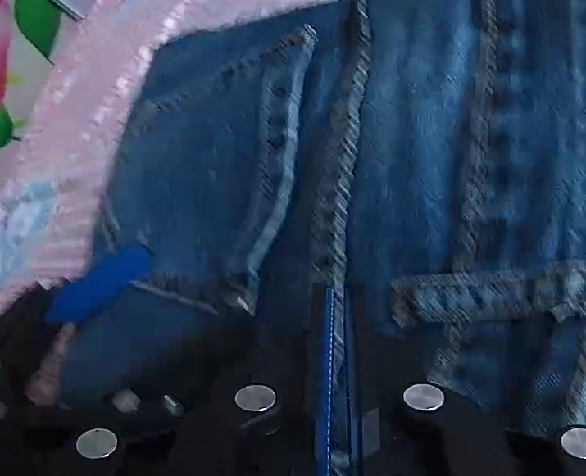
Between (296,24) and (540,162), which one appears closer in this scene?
(540,162)

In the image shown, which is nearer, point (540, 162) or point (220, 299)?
point (540, 162)

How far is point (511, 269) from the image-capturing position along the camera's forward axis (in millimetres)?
122

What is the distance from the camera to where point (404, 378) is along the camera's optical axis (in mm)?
87

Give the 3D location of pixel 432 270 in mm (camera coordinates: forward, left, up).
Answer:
(137, -38, -10)

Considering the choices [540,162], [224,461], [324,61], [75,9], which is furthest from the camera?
[75,9]

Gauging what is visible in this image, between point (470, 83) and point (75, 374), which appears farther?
point (75, 374)

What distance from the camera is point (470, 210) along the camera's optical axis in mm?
134

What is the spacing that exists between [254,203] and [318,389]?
110 millimetres

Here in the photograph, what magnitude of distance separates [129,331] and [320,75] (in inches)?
5.29

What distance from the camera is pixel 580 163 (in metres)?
0.116

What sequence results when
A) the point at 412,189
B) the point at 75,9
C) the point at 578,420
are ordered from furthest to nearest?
the point at 75,9 → the point at 412,189 → the point at 578,420

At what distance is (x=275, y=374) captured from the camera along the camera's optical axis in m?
0.088

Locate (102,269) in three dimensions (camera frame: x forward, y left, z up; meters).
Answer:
(0.233, 0.092, -0.017)

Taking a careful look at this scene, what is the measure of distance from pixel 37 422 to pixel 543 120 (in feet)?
0.583

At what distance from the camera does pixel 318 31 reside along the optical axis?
193 mm

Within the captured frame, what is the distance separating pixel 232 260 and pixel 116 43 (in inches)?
15.61

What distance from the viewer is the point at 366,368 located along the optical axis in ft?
0.294

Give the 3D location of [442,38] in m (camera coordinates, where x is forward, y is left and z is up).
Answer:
(0.152, -0.049, 0.066)

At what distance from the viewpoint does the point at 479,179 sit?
13.4 centimetres

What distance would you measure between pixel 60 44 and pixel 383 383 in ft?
5.741

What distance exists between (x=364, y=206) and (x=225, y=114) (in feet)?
0.295

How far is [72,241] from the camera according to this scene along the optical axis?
35.3 centimetres
